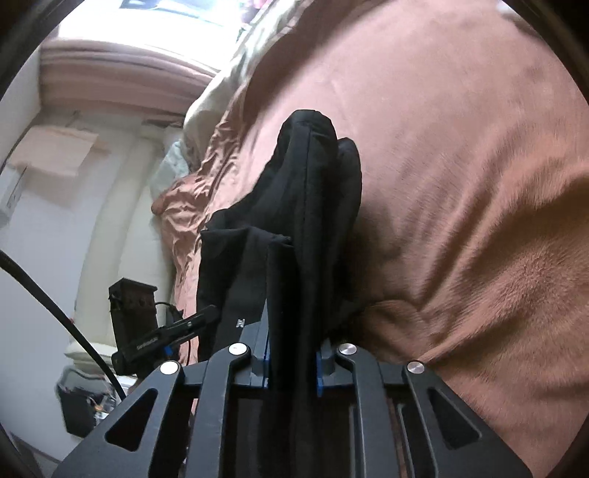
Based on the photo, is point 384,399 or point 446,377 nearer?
point 384,399

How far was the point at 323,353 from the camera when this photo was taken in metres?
0.084

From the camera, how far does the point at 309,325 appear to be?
8.9cm

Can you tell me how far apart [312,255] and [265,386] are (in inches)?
2.22

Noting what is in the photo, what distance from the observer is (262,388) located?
68mm

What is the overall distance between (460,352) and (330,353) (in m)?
0.090

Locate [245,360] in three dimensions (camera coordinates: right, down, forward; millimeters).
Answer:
(-17, 42, 78)

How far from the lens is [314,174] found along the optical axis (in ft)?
0.369

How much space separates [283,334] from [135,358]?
0.607 ft

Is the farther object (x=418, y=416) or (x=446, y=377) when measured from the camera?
(x=446, y=377)

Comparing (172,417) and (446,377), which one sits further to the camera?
(446,377)

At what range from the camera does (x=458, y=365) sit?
98 mm

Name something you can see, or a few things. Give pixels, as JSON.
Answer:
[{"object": "blanket", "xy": [459, 183]}, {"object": "black cable", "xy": [61, 317]}]

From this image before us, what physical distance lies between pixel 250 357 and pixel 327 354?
0.098 ft

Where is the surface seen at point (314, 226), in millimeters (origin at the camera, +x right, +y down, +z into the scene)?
(11, -10, 103)

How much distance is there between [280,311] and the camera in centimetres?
8.9

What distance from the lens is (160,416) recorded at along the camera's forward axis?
4.3 centimetres

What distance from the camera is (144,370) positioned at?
176 mm
